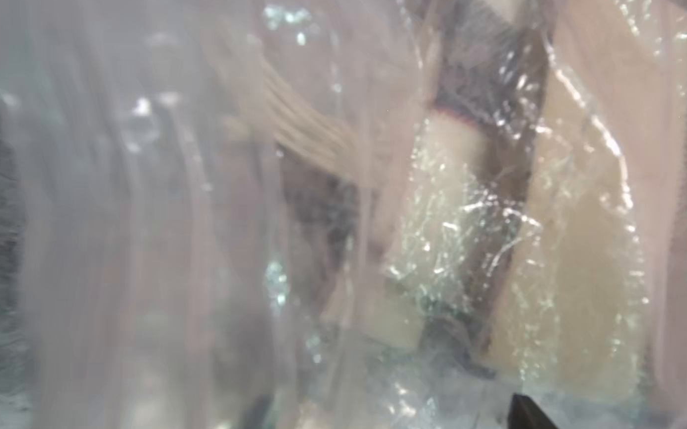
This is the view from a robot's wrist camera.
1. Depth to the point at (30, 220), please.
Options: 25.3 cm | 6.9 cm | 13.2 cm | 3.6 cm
13.2 cm
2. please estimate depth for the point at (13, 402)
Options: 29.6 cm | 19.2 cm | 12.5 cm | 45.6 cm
12.5 cm
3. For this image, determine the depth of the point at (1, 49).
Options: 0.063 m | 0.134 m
0.134 m
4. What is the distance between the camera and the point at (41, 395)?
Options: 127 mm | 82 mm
127 mm
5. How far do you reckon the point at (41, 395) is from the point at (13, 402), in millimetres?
7 mm
